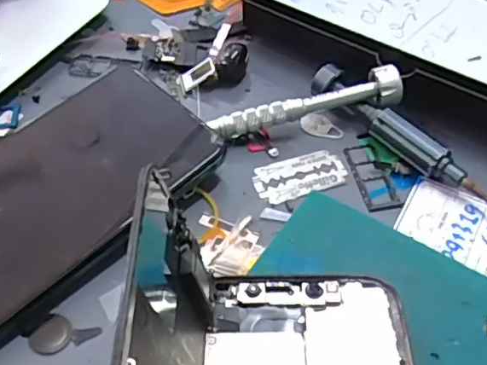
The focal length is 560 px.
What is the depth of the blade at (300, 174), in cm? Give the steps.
Edges: (255, 190), (343, 164)
Actual span ≈ 4.2 cm
Span in pixels = √((343 - 255)² + (190 - 164)²) = 92 px
Distance from the camera = focal length · actual span / span in pixels = 560 · 4.2 / 92 = 25.6 cm
